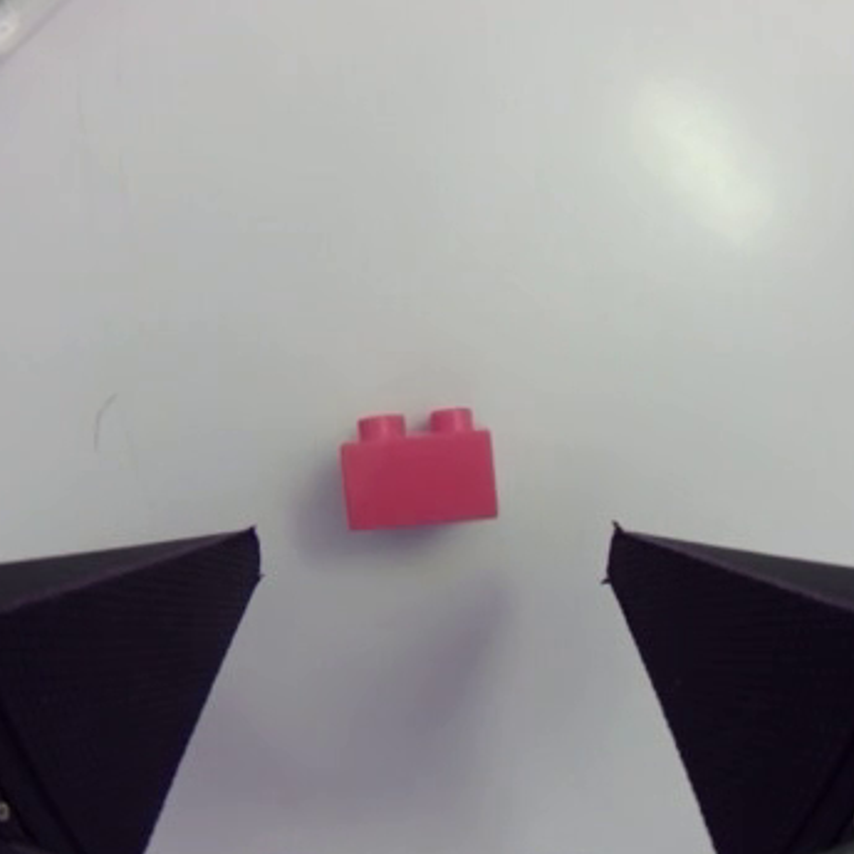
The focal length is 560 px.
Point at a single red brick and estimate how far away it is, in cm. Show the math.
Position in the image: (417, 478)
Endpoints: (343, 477), (493, 460)
Size in the image = √((493 - 343)² + (477 - 460)²) = 151 px
True size ≈ 3.1 cm
Depth = focal length × true size / size in the image = 560 × 3.1 / 151 = 11.5 cm
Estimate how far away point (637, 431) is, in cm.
14.3
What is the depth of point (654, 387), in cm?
14.3
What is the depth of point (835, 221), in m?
0.142
